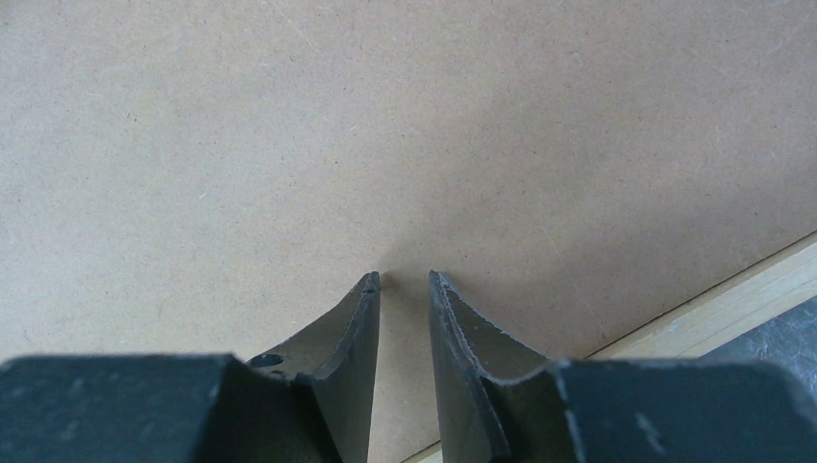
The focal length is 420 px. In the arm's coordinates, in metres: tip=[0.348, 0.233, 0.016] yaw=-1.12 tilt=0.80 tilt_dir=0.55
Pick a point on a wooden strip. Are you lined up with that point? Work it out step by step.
Wooden strip: at (773, 286)
Spot straight below the gripper: (405, 277)
Offset right in the picture ≈ 0.123 m
Offset up in the picture ≈ 0.000 m
Picture right, in the arm's axes = (cos(yaw), sin(yaw)) = (cos(-1.12), sin(-1.12)) = (0.436, -0.900)
Picture up, in the arm's axes = (-sin(yaw), cos(yaw)) = (0.900, 0.436)
Move = offset right × picture right + offset up × picture up = 0.123 × (0.436, -0.900) + 0.000 × (0.900, 0.436) = (0.054, -0.111) m
New position = tip + move = (0.348, 0.233) + (0.054, -0.111) = (0.402, 0.122) m
Length of the move = √(0.054² + (-0.111)²) = 0.123 m
Lined up (within 0.02 m)? 0.123 ≥ 0.02, so no
